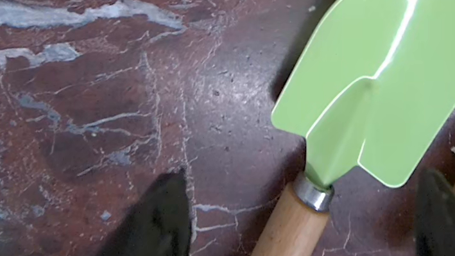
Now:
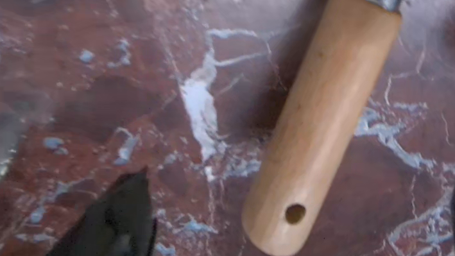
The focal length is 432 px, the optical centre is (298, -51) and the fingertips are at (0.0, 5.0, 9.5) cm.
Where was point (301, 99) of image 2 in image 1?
out of view
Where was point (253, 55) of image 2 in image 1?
[224, 225]
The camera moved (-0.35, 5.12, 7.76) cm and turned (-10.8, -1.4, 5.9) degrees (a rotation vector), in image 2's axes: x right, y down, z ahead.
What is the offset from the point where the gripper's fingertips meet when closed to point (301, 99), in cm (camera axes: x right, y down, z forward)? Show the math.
Match in image 1: out of view, so can't triangulate
Depth ≈ 13.1 cm
Right of the camera ≈ 0.1 cm
Down from the camera ≈ 4.3 cm
Offset = (right, down, depth) − fingertips = (0.1, 4.3, 13.1) − (0.0, 5.0, 9.5) = (0.1, -0.7, 3.6) cm
If I closed now, would that point be between the fingertips? no
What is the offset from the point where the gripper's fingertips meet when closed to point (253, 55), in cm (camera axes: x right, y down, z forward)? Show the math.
Match in image 1: (224, 225)
Lens distortion: small, but non-square pixels can throw off triangulation
Depth ≈ 15.0 cm
Right of the camera ≈ -1.6 cm
Down from the camera ≈ 3.4 cm
Offset = (right, down, depth) − fingertips = (-1.6, 3.4, 15.0) − (0.0, 5.0, 9.5) = (-1.6, -1.6, 5.5) cm
If I closed now, would that point be between the fingertips? no
